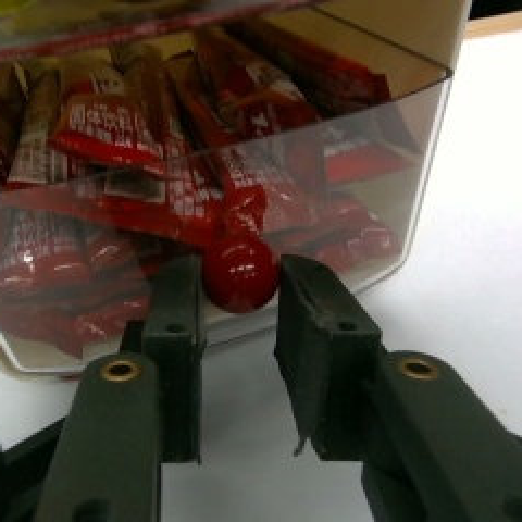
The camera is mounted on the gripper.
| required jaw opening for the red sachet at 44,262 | 2 centimetres |
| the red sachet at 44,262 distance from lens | 11 centimetres |
